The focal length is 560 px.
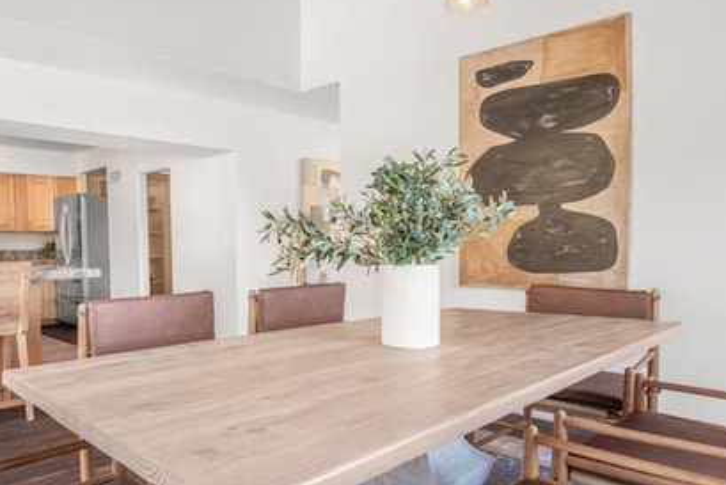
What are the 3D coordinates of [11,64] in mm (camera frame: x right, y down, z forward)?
(-2181, -1102, 3278)

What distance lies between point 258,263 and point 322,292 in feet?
9.22

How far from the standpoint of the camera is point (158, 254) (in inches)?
272

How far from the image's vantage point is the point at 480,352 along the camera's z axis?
1.47 m

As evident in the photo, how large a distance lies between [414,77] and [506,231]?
1.17 metres

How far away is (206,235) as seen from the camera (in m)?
4.92

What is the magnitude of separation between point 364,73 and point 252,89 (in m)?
0.86

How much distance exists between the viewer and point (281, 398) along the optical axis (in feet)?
3.27

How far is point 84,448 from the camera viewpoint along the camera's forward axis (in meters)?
1.25

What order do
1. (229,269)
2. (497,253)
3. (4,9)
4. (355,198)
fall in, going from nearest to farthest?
(4,9) < (497,253) < (355,198) < (229,269)

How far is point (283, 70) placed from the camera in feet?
13.2

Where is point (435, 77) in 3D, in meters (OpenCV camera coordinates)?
(0.42, -1.00, 3.52)

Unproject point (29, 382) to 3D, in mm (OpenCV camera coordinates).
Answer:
(-695, 292, 1075)

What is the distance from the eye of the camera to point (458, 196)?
4.79ft

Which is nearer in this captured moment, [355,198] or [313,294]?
[313,294]

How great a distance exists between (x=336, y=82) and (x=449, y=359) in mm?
3051

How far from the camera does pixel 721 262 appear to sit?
2.64 meters

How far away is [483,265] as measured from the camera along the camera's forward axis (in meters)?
3.28

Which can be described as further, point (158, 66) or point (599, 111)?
point (158, 66)

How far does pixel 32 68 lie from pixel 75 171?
363 centimetres

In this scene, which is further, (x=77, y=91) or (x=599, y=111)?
(x=77, y=91)

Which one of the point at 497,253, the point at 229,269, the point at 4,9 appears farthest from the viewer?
the point at 229,269

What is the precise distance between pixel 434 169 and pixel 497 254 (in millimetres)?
1880
